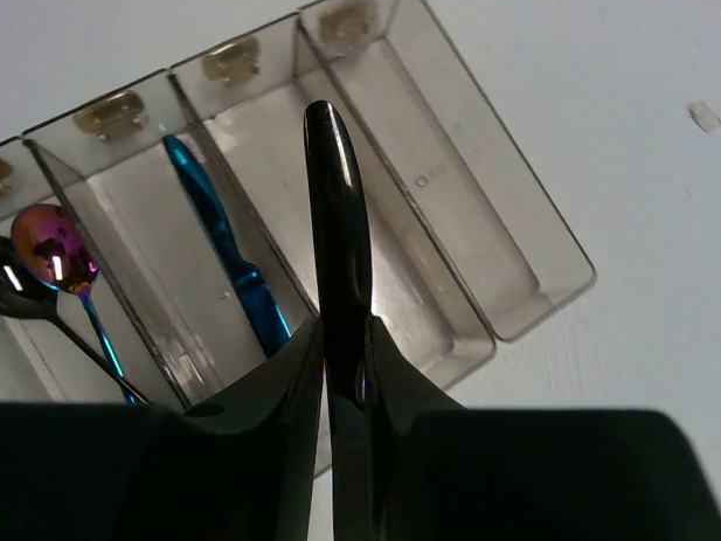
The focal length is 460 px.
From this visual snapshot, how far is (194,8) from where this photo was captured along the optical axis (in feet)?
1.05

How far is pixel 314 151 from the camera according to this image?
130mm

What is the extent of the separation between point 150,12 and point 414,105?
0.19 meters

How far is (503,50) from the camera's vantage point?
1.163ft

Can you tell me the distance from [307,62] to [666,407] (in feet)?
1.16

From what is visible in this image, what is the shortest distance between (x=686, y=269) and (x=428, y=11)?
276mm

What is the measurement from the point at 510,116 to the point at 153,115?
250 mm

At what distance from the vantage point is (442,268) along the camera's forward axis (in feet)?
0.93

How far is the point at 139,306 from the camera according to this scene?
0.935 ft

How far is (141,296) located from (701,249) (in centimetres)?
41.6

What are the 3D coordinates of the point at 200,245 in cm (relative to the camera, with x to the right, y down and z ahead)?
(-10.3, -1.6, 29.6)

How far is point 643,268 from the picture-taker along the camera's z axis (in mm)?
347

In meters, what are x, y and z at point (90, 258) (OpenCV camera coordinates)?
(-0.161, -0.007, 0.273)

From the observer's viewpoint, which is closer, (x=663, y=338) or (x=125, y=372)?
(x=125, y=372)

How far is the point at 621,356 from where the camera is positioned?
334 mm

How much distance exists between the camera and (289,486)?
0.237 ft

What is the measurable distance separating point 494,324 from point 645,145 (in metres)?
0.20

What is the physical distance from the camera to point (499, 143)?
29.2 cm

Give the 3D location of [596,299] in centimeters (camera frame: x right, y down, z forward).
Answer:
(17.6, 2.2, 33.8)

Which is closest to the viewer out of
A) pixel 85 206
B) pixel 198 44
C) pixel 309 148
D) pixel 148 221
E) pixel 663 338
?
pixel 309 148

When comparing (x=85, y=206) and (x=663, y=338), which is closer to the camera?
(x=85, y=206)

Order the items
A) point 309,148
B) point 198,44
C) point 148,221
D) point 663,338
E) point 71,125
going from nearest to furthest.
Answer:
point 309,148
point 71,125
point 148,221
point 198,44
point 663,338
